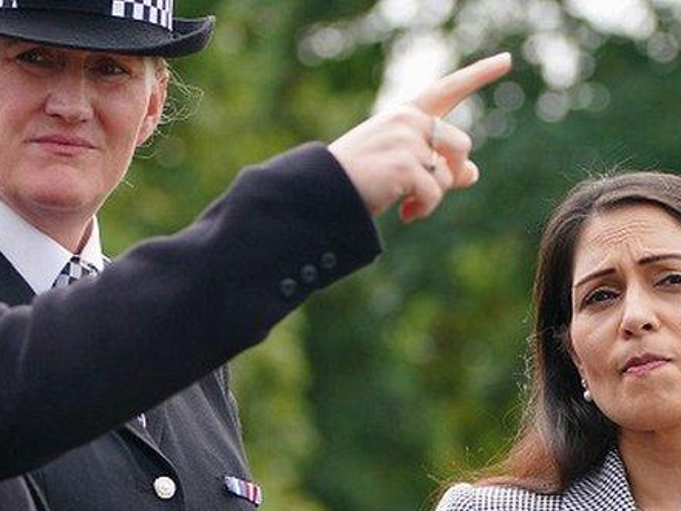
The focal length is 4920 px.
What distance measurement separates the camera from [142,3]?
7474 mm

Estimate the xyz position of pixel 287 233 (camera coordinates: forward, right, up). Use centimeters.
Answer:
(477, -5, 2)

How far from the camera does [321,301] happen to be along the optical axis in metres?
47.8

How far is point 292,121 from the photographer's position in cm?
4262

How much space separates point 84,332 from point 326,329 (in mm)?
44353

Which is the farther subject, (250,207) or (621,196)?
(621,196)

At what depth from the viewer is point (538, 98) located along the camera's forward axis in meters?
32.6

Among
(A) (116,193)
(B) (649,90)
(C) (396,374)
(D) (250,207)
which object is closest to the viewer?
(D) (250,207)

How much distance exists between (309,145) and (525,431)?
174 inches

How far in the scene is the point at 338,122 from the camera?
42.0 m

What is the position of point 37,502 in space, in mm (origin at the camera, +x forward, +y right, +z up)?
(5553, -342, -279)

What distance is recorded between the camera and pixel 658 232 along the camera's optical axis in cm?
873

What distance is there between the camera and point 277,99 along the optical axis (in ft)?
126

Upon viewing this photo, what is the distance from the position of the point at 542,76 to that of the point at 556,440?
78.7 ft

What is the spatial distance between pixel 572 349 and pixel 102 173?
68.6 inches

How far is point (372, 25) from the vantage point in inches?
1365

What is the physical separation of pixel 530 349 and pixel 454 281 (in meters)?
23.0

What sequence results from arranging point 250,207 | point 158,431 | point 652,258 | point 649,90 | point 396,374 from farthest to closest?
point 396,374 → point 649,90 → point 652,258 → point 158,431 → point 250,207

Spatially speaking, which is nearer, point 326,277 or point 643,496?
point 326,277

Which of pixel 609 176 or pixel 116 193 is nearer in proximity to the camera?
pixel 609 176

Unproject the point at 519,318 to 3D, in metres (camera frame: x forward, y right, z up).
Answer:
(43.17, 1.57, -0.55)

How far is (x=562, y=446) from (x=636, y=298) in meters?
0.47

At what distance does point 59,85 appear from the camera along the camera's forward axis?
7.39 metres
